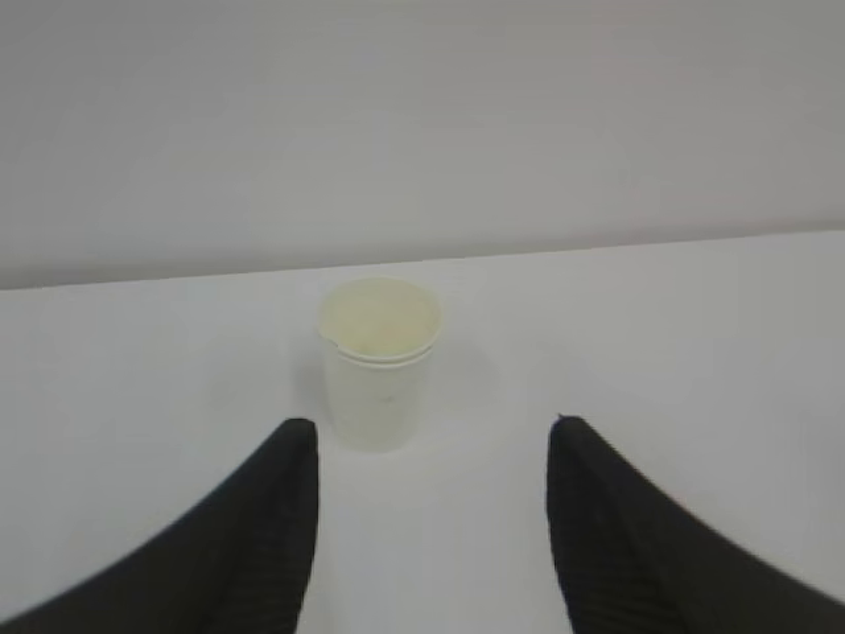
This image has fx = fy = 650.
The width of the paper cup at 379,322 is 0.056 m.
At full length, the paper cup at 379,322 measures close to 0.101 m.
